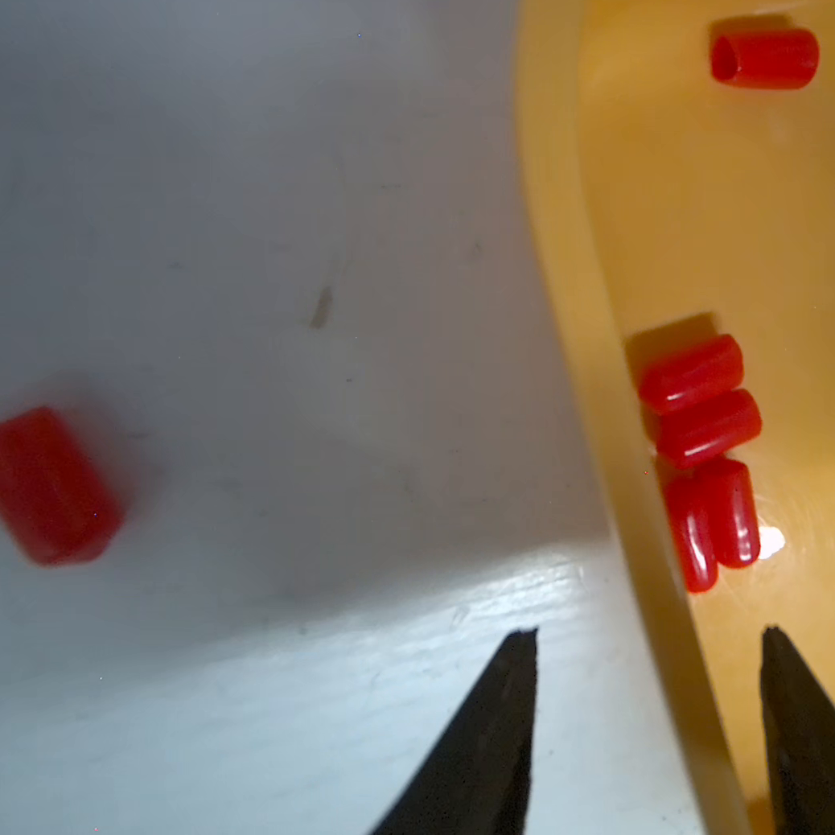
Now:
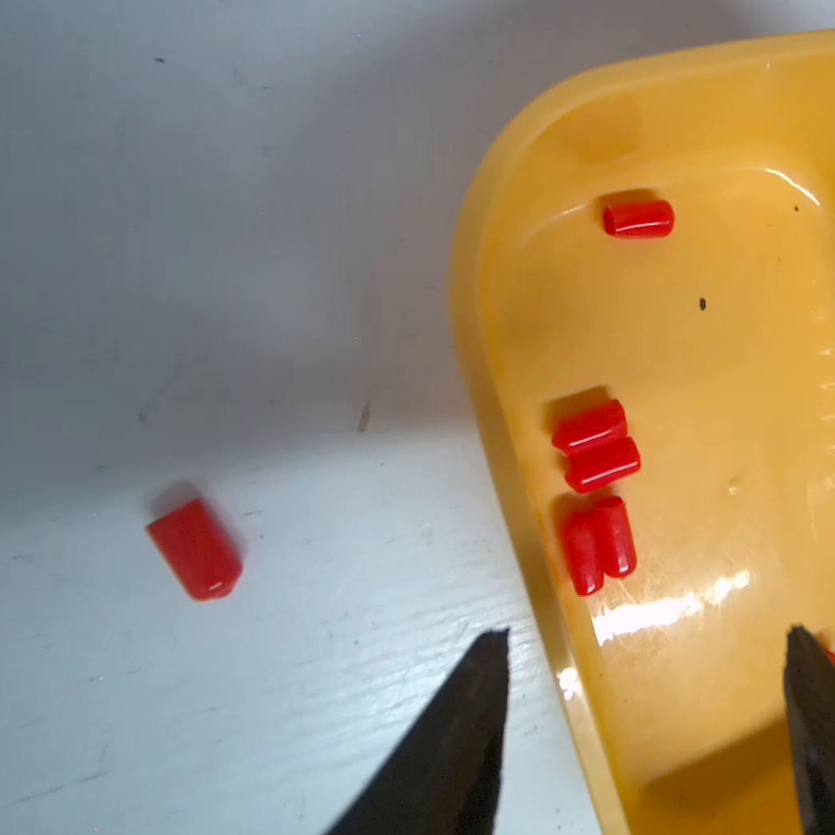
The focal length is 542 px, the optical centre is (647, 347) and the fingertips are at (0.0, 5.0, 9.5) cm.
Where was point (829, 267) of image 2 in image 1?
out of view
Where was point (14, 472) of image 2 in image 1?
out of view
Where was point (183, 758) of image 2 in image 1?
[33, 785]
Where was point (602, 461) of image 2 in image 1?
[708, 425]
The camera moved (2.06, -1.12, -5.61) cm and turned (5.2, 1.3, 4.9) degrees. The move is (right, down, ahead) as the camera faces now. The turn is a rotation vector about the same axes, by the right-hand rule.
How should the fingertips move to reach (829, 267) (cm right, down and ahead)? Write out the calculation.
Match in image 1: out of view, so can't triangulate
Estimated depth ≈ 21.2 cm
Right of the camera ≈ 7.1 cm
Down from the camera ≈ -2.9 cm
Offset = (right, down, depth) − fingertips = (7.1, -2.9, 21.2) − (0.0, 5.0, 9.5) = (7.1, -7.9, 11.7) cm
Between the fingers? no
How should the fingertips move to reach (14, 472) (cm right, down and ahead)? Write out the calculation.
Match in image 1: out of view, so can't triangulate
Estimated depth ≈ 12.9 cm
Right of the camera ≈ -15.2 cm
Down from the camera ≈ 2.8 cm
Offset = (right, down, depth) − fingertips = (-15.2, 2.8, 12.9) − (0.0, 5.0, 9.5) = (-15.2, -2.2, 3.4) cm
Between the fingers? no
